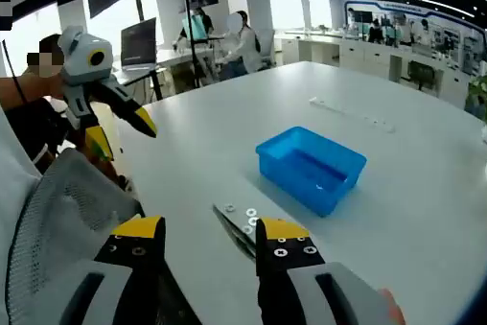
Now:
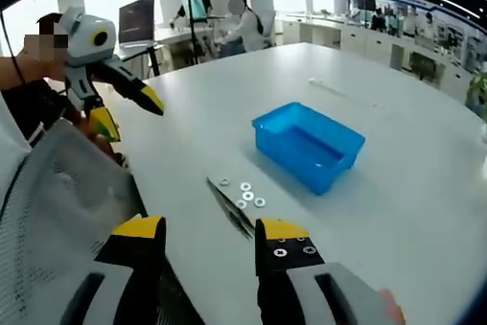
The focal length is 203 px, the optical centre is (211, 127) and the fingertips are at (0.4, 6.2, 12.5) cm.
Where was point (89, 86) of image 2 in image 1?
[86, 105]
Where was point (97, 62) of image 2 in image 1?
[94, 82]
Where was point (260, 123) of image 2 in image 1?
[263, 149]
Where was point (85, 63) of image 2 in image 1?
[82, 82]
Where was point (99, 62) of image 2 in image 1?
[96, 82]
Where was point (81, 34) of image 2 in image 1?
[79, 53]
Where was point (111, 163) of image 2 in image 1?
[115, 187]
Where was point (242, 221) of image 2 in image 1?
[248, 246]
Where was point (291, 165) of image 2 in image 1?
[296, 189]
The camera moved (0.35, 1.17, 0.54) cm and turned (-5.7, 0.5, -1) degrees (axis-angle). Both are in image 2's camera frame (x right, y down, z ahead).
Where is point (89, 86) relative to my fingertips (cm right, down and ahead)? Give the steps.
Match in image 1: (86, 105)
Lens distortion: too large to triangulate
Depth by eye ≈ 22.8 cm
Right of the camera ≈ -15.9 cm
Down from the camera ≈ -5.3 cm
Offset = (right, down, depth) - fingertips = (-15.9, -5.3, 22.8) - (0.4, 6.2, 12.5) = (-16.3, -11.5, 10.3) cm
Between the fingers? no
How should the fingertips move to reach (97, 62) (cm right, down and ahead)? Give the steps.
Match in image 1: (94, 82)
Lens distortion: too large to triangulate
Depth by eye ≈ 25.6 cm
Right of the camera ≈ -16.8 cm
Down from the camera ≈ -9.6 cm
Offset = (right, down, depth) - fingertips = (-16.8, -9.6, 25.6) - (0.4, 6.2, 12.5) = (-17.2, -15.8, 13.1) cm
Between the fingers? no
